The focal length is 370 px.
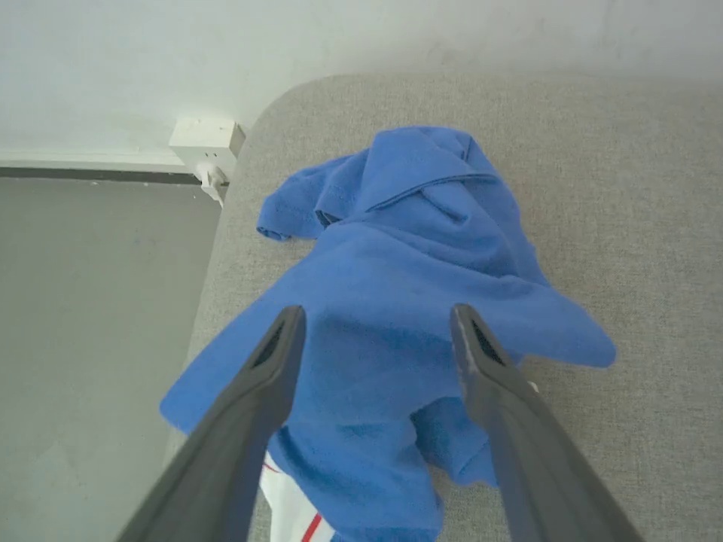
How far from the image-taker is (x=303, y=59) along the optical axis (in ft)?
1.403

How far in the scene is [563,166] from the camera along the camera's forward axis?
260 mm

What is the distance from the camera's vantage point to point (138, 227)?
2.599ft

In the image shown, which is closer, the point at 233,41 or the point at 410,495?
the point at 410,495

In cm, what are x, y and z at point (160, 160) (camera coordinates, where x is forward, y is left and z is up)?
(72.5, 37.9, 20.8)

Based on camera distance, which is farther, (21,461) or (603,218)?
(21,461)

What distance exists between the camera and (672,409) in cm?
18.5

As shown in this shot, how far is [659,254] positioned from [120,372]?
0.792m

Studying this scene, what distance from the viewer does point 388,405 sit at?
13.4 centimetres

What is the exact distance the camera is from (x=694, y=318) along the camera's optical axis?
0.660 ft

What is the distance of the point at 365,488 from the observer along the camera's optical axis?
15.3 cm

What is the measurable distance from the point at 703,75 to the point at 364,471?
0.465 metres

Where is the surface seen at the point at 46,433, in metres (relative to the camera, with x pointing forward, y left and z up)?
(0.666, 0.541, -0.280)

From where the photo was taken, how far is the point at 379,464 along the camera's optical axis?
0.466 feet

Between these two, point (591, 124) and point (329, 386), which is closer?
point (329, 386)

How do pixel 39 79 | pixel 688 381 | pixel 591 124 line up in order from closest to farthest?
pixel 688 381
pixel 591 124
pixel 39 79

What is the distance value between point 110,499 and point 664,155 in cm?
84.7

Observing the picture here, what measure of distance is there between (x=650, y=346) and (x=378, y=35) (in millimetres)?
369

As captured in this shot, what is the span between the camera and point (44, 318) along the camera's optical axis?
749 mm

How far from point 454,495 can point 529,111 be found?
0.919 feet

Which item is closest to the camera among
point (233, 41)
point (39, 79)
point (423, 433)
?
point (423, 433)

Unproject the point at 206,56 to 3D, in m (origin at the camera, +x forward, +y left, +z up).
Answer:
(0.455, 0.187, 0.259)

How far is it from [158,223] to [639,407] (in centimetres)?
83.7
